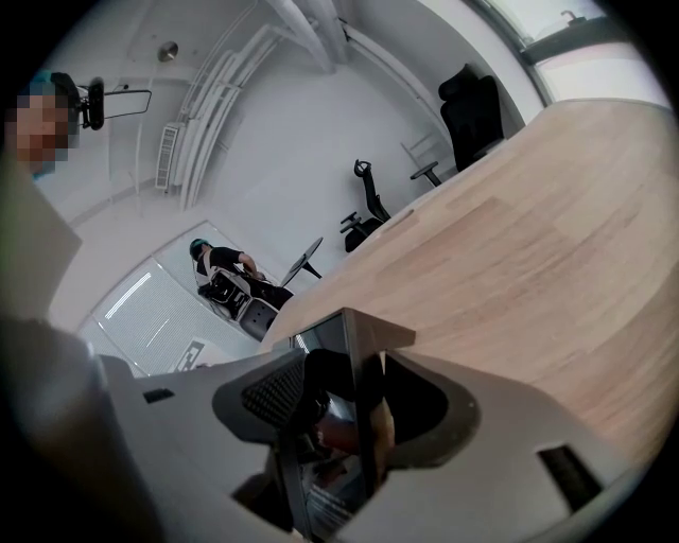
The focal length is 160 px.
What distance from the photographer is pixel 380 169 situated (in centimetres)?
162.0

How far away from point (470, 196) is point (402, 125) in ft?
5.951

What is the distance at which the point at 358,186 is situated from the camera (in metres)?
1.772

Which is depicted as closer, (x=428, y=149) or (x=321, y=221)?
(x=428, y=149)

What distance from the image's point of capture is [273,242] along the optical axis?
7.805ft

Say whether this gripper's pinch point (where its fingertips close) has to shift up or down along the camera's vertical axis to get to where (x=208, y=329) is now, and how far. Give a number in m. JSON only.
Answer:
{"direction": "down", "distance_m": 0.653}

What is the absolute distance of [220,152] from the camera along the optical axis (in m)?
1.702

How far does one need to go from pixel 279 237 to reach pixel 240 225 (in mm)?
737

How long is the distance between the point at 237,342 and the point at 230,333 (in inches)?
5.28

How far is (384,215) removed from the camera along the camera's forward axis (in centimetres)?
153.8

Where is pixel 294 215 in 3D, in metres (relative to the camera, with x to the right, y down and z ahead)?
(-0.650, -0.759, 2.102)

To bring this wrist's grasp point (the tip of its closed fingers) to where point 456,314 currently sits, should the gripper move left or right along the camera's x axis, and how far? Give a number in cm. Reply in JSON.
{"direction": "right", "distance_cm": 11.9}

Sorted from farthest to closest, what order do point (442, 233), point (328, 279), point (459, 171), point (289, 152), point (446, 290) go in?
1. point (289, 152)
2. point (459, 171)
3. point (328, 279)
4. point (442, 233)
5. point (446, 290)

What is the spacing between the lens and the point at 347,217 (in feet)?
6.342

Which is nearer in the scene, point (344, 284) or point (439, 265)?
point (439, 265)

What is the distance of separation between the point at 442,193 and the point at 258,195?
2373 mm

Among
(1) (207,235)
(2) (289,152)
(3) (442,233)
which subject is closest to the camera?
(3) (442,233)

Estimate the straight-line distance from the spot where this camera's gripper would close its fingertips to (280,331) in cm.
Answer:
51.0

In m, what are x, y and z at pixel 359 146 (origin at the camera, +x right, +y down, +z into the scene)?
(0.193, -1.380, 1.526)

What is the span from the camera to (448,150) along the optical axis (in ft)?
4.188

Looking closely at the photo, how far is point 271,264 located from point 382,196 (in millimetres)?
2046

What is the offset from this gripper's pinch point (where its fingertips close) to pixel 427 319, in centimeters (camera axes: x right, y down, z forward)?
(10.0, 0.0, 5.3)

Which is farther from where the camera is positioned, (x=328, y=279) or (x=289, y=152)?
(x=289, y=152)

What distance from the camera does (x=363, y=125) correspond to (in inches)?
54.53

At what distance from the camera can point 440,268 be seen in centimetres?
19.1

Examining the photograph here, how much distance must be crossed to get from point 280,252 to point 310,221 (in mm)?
760

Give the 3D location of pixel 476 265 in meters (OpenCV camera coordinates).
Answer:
(0.150, -0.006, 0.148)
